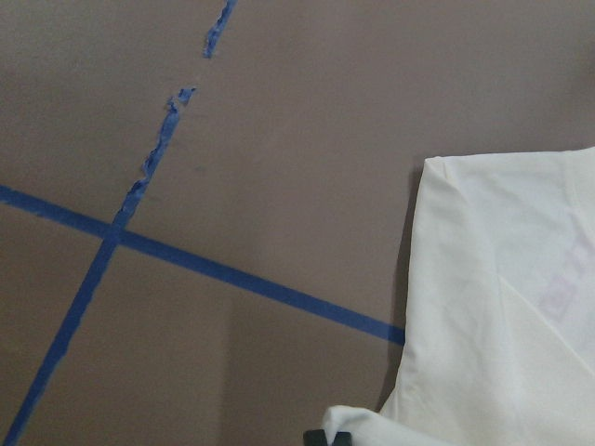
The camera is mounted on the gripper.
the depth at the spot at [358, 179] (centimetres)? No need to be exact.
Relative to the camera, the spot at [358, 179] sits at a depth of 31 cm.
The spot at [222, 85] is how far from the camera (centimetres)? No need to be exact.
In this image, the depth of the spot at [222, 85] is roughly 31 cm.
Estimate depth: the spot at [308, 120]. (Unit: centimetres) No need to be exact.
Measured from the camera, the spot at [308, 120] is 31 cm away.
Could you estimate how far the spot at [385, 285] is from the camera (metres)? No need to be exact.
The spot at [385, 285] is at a depth of 0.29 m.
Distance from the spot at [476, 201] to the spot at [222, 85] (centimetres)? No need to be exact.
Straight-line distance, the spot at [222, 85] to the spot at [476, 201]: 20 cm.
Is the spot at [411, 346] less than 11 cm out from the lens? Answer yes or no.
No
